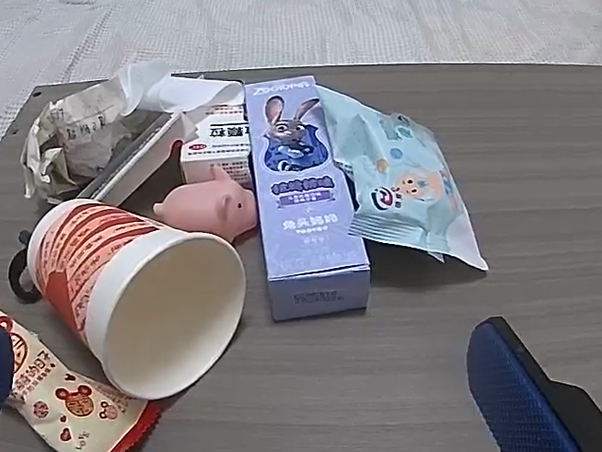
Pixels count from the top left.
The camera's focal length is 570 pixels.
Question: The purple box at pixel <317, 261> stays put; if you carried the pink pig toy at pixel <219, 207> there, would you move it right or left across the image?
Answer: Right.

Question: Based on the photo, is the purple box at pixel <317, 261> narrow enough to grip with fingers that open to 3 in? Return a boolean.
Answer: True

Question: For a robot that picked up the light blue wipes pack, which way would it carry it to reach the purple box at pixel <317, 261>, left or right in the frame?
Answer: Left.

